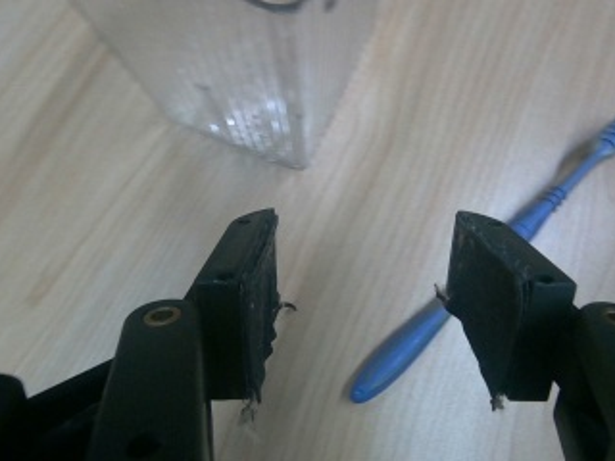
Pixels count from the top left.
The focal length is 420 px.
What distance is the toothbrush near [533, 219] from the camera at? Answer in centimetres.
=> 18.2
The container near [237, 66] is less than 26 centimetres from camera, true? Write 1 for yes and 0 for no.
=> 1
I need to know if the surface at [50, 308] is closer than 40 centimetres to the camera. Write 1 for yes and 0 for no.
=> 1
